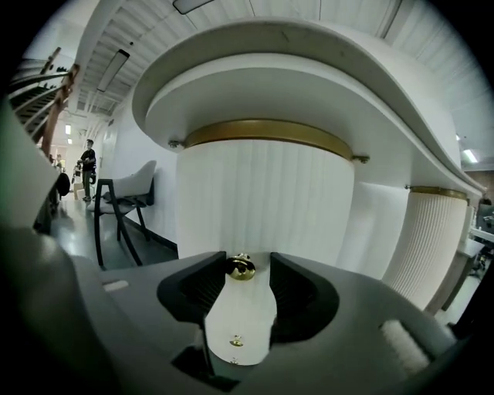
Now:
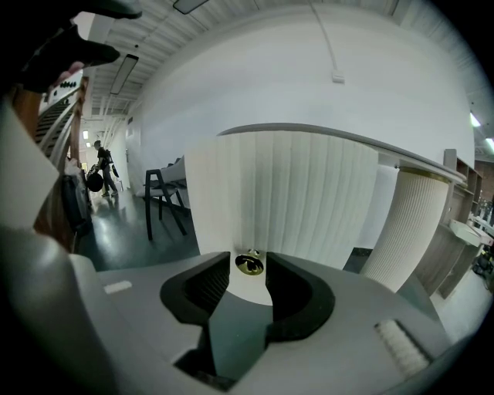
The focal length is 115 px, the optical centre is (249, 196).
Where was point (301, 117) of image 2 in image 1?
hidden
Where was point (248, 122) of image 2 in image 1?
hidden
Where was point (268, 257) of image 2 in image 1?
on the gripper
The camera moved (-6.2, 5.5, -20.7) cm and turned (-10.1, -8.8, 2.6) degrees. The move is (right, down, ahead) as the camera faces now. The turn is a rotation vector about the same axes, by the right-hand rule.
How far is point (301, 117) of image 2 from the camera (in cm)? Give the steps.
Match in image 1: hidden, so can't triangulate
Depth by eye: about 65.4 cm
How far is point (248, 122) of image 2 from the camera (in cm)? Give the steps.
Match in image 1: hidden, so can't triangulate
Depth by eye: about 80.3 cm
